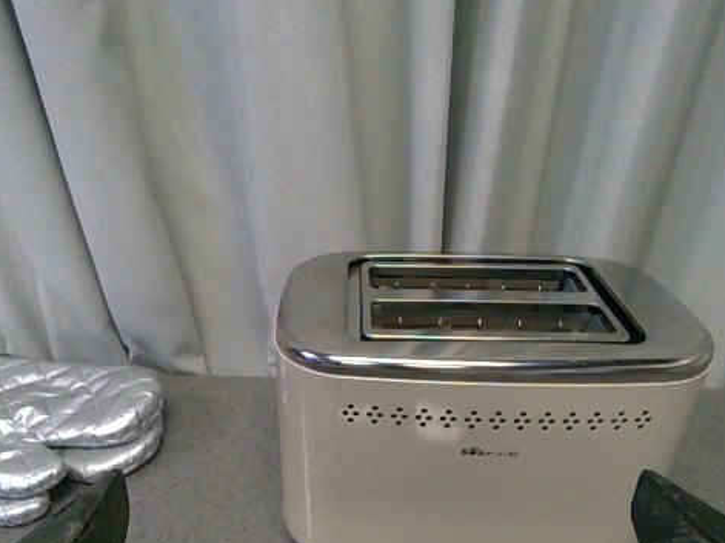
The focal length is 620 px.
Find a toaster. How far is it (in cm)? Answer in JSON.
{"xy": [479, 403], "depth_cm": 32.5}
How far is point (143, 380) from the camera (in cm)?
54.3
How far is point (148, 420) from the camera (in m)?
0.514
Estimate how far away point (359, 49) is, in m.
0.478
